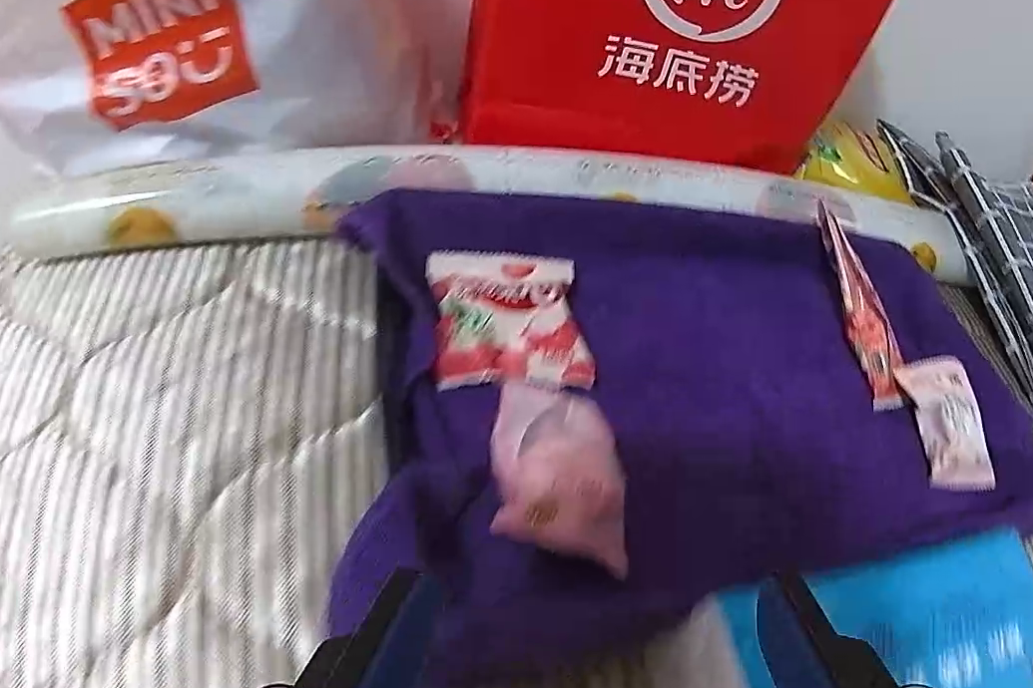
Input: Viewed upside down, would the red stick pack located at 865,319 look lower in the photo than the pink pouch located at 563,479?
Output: Yes
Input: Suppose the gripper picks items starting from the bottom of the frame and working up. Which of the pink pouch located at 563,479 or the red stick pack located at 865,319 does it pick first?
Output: The pink pouch
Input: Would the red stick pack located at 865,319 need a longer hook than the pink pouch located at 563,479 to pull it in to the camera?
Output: Yes
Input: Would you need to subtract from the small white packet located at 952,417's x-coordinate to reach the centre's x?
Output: Yes
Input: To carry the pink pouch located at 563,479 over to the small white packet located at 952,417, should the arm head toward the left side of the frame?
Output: No
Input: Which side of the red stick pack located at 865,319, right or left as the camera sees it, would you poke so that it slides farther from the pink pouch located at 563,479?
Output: Left
